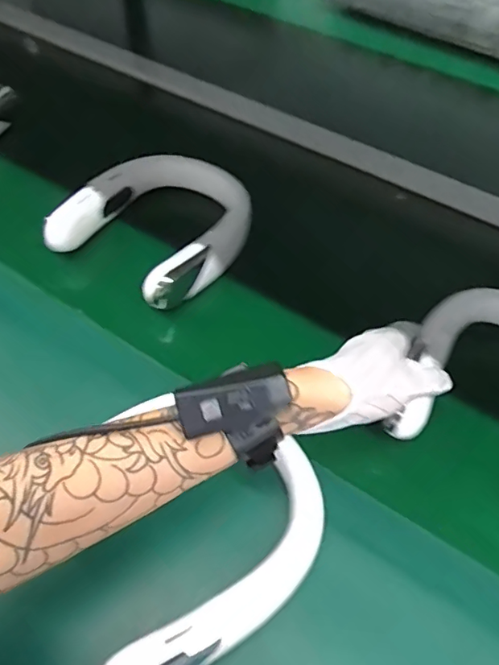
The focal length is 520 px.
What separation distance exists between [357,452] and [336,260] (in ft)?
0.94

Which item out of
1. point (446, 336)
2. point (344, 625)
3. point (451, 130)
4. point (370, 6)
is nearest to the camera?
point (344, 625)

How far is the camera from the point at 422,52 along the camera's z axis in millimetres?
933

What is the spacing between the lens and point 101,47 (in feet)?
3.53

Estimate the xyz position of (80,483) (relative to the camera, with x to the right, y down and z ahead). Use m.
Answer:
(-0.102, 0.091, 0.314)

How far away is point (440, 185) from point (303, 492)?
1.836 ft

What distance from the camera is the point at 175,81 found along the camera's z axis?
103.8cm

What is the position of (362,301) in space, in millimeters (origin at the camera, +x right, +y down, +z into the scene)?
(160, -44, 736)

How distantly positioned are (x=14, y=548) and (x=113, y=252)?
0.42 metres

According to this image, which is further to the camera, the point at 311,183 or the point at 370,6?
the point at 370,6

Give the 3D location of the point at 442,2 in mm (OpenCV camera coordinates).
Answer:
(347, -594, 937)

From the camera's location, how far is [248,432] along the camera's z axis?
35.2 cm

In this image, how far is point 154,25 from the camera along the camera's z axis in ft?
4.50

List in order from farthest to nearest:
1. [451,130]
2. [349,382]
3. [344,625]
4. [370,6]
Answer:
[451,130]
[370,6]
[344,625]
[349,382]

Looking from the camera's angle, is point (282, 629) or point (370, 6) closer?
point (282, 629)

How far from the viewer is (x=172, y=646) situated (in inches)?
13.28

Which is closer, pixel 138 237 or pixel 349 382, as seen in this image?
pixel 349 382

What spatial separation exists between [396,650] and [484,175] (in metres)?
0.97

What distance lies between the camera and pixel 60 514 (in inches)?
12.24

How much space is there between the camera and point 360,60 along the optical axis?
40.22 inches

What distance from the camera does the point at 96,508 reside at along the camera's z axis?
320 mm

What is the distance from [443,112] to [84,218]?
77.2 cm

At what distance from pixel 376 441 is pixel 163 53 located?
1.35 meters
